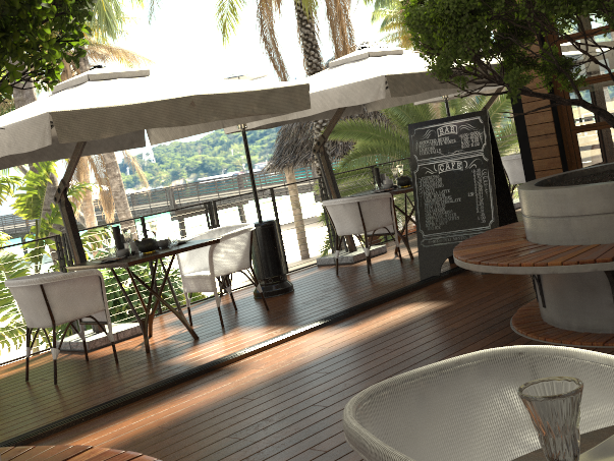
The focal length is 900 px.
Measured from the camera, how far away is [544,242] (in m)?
5.33

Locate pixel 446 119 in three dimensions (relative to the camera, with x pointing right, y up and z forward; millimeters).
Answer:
(1260, 1002, 8083)

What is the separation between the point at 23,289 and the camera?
21.7 feet

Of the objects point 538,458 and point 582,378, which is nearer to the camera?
point 538,458

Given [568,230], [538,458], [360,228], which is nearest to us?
[538,458]

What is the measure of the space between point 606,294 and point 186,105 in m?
3.18

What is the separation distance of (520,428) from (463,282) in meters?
5.55

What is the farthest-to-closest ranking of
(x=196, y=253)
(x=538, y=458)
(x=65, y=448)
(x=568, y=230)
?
(x=196, y=253) > (x=568, y=230) > (x=65, y=448) > (x=538, y=458)

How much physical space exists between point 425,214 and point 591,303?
3111mm

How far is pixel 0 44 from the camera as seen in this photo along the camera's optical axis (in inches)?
66.6

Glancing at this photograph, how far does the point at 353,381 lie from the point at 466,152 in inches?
133

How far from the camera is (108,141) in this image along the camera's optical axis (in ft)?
28.8

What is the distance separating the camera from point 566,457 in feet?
3.72

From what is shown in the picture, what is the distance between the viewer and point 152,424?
508cm

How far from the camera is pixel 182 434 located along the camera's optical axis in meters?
4.79

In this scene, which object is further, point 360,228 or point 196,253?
point 360,228

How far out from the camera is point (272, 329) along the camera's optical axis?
716cm

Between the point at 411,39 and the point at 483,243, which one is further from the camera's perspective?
the point at 483,243

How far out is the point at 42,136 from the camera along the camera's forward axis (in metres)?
5.83

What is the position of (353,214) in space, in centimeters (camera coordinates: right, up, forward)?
(47, 17, 905)

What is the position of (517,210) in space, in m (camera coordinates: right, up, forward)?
(2.87, 0.28, 12.28)

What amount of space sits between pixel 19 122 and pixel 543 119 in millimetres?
5192

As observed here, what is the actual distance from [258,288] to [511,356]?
5918 mm
